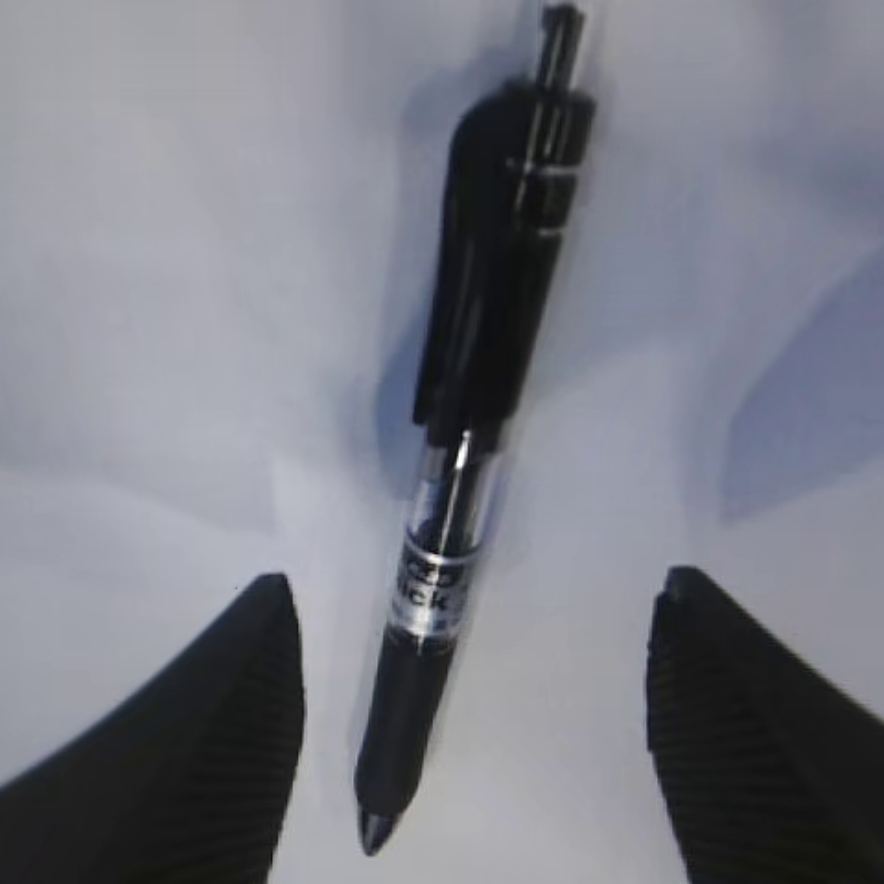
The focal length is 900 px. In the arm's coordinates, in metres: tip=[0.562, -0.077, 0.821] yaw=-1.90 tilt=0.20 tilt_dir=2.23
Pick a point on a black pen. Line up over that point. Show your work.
Black pen: pixel (472, 426)
Where the gripper would land: (476, 530)
Offset right in the image ≈ -0.001 m
Offset up in the image ≈ 0.018 m
Image right, in the arm's axes = (cos(yaw), sin(yaw)) = (cos(-1.90), sin(-1.90)) = (-0.323, -0.946)
Image up, in the arm's axes = (-sin(yaw), cos(yaw)) = (0.946, -0.323)
Move = offset right × image right + offset up × image up = -0.001 × (-0.323, -0.946) + 0.018 × (0.946, -0.323) = (0.017, -0.005) m
Target = tip + move = (0.562, -0.077) + (0.017, -0.005) = (0.579, -0.082) m
Distance to move = √(0.017² + (-0.005)²) = 0.018 m
Lined up already (within 0.02 m)? 0.018 < 0.02, so yes
